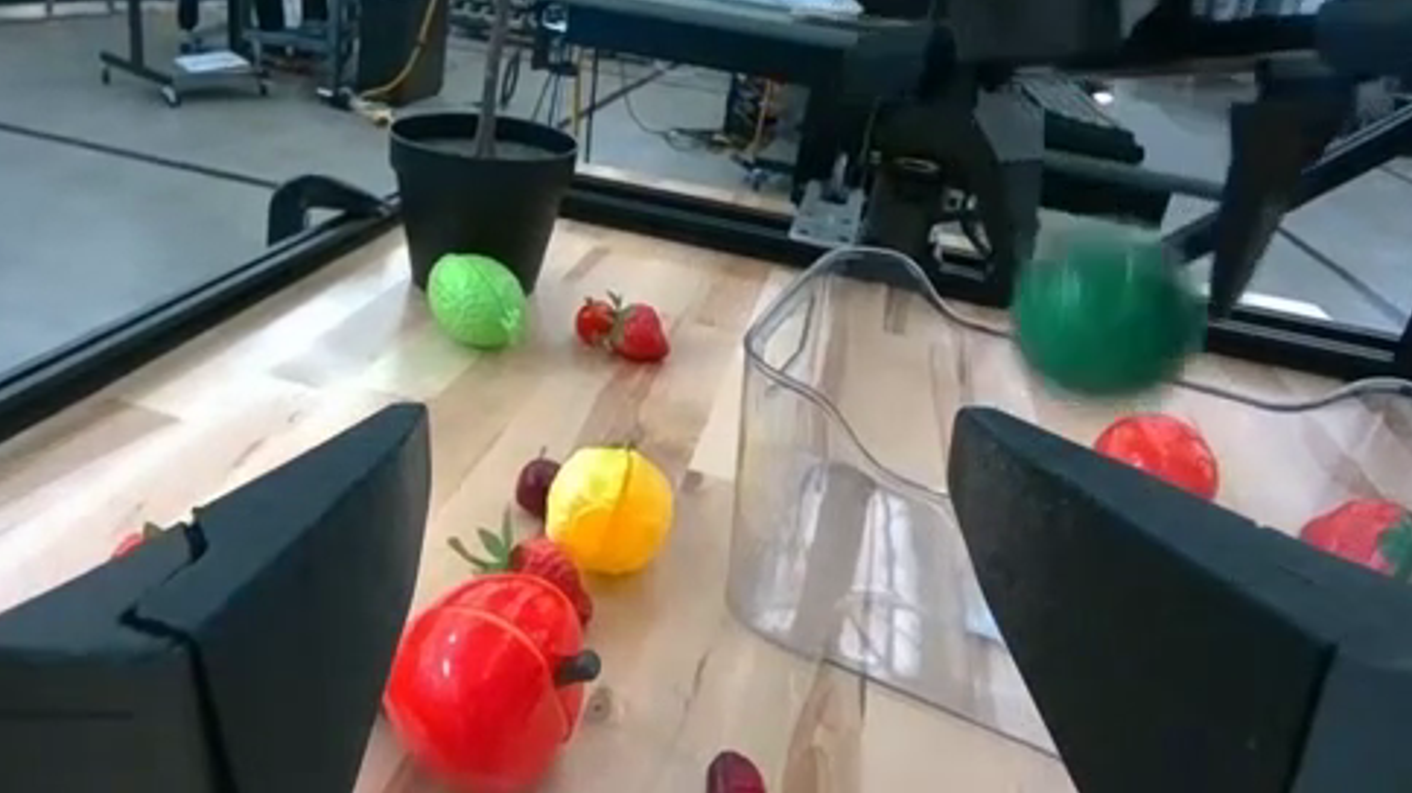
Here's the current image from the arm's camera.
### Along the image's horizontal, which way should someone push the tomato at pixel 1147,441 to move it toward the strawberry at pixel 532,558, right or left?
left

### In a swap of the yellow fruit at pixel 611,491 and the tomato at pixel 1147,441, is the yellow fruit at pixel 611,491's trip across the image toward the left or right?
right

